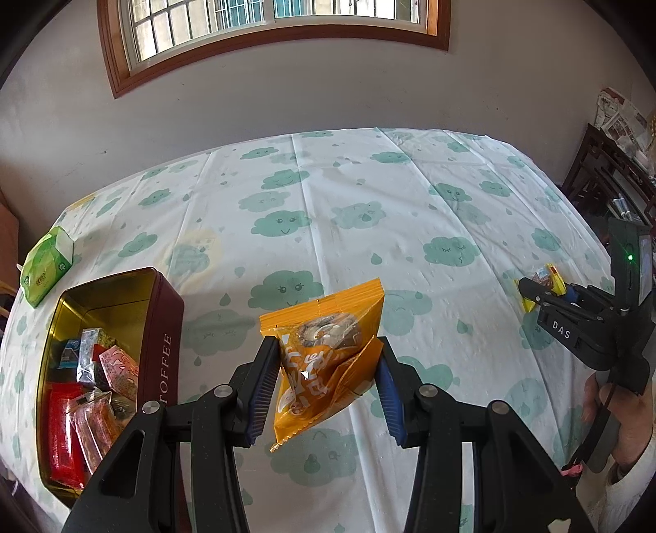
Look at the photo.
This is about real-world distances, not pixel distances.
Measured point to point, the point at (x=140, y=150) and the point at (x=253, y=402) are 1376 mm apart.
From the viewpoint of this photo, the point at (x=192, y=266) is 249 mm away.
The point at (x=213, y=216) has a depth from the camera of 298 mm.
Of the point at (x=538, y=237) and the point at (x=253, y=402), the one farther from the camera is the point at (x=538, y=237).
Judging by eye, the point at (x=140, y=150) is 873 mm from the camera.
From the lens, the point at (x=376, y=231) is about 269 mm away.
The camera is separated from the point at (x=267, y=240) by 266 mm.
